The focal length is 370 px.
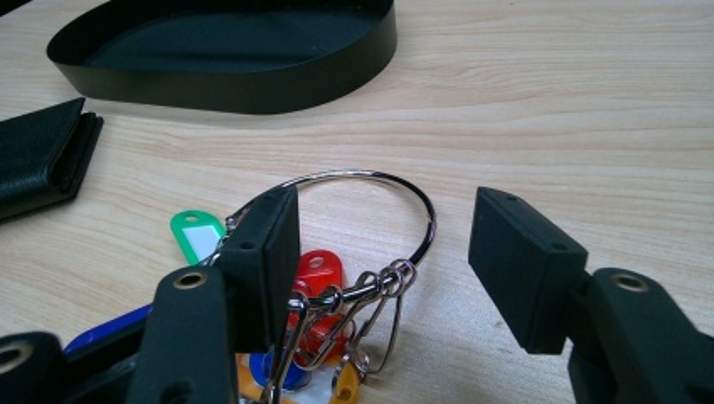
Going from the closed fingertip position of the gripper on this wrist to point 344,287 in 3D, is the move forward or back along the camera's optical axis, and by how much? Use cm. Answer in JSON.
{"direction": "forward", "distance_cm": 3.3}

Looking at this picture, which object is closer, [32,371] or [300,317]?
[32,371]

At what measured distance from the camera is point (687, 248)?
133mm

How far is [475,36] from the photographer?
25.5cm

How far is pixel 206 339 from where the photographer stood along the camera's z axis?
2.14 inches

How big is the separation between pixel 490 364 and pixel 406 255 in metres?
0.05

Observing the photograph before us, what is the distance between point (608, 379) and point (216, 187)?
18.2 centimetres

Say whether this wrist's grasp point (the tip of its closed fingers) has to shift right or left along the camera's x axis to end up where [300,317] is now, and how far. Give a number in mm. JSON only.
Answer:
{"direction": "left", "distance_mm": 25}

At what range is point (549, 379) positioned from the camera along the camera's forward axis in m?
0.11

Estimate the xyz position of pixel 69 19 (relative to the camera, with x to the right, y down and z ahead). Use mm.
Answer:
(-340, -217, 432)

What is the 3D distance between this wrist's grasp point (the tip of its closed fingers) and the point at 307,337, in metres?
0.04

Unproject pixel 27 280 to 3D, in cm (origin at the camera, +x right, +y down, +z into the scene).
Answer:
(-15.8, 3.8, 17.5)

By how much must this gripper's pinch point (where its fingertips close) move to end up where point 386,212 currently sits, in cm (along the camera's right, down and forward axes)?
(0.5, -0.1, 5.4)

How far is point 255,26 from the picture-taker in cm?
32.4

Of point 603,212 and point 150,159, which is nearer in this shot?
point 603,212

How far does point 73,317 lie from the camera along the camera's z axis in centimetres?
15.6

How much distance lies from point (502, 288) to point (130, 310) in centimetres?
14.9

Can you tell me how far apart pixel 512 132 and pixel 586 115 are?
39mm

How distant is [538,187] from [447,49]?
133 millimetres

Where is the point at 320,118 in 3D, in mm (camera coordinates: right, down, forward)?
(-21, -50, 221)

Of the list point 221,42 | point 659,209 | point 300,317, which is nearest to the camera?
point 300,317

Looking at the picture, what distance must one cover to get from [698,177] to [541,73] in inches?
3.85

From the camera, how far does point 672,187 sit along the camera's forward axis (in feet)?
0.49

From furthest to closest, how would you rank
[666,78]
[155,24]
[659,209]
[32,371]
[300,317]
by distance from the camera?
[155,24], [666,78], [659,209], [300,317], [32,371]

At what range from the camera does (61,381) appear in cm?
5.6

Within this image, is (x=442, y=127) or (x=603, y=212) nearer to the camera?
(x=603, y=212)

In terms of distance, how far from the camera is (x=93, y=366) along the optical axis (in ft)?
0.20
